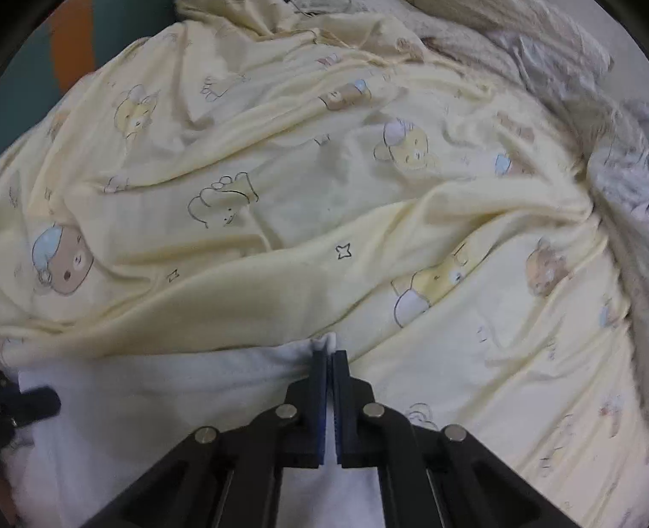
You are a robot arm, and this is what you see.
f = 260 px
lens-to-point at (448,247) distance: 160 mm
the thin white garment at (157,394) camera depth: 98 mm
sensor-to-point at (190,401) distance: 100 mm
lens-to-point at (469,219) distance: 171 mm
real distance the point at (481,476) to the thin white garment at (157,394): 138 mm
